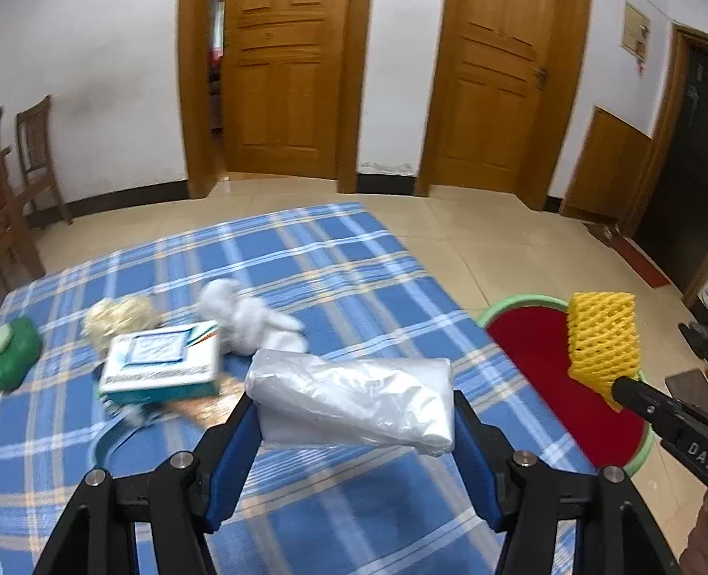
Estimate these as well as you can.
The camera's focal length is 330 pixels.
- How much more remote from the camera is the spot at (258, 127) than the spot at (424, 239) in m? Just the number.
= 0.33
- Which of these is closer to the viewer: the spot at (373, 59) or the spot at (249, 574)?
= spot at (249, 574)
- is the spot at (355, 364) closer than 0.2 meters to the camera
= Yes.
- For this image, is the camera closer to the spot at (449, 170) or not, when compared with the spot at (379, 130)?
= No.
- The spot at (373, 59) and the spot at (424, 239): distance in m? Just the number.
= 0.98
